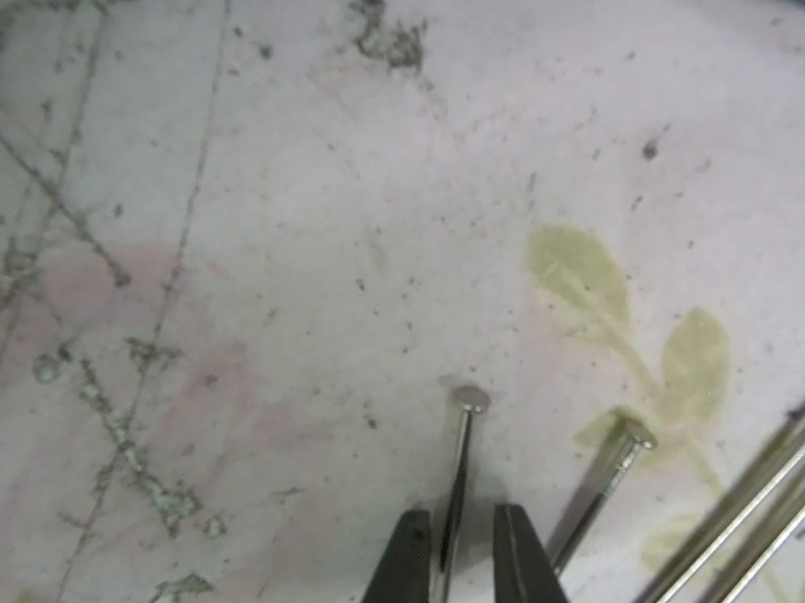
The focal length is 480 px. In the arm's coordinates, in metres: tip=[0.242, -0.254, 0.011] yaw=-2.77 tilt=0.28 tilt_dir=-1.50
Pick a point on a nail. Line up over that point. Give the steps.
Nail: pixel (784, 455)
Where the gripper would land: (465, 530)
Offset right in the image ≈ 0.067 m
Offset up in the image ≈ 0.014 m
Image right, in the arm's axes = (cos(yaw), sin(yaw)) = (cos(-2.77), sin(-2.77)) = (-0.932, -0.363)
Image up, in the arm's axes = (-sin(yaw), cos(yaw)) = (0.363, -0.932)
Move = offset right × image right + offset up × image up = 0.067 × (-0.932, -0.363) + 0.014 × (0.363, -0.932) = (-0.057, -0.037) m
Target = tip + move = (0.242, -0.254) + (-0.057, -0.037) = (0.185, -0.291) m
Distance to move = √((-0.057)² + (-0.037)²) = 0.068 m
Lined up before the move (within 0.02 m)? 0.068 ≥ 0.02, so no
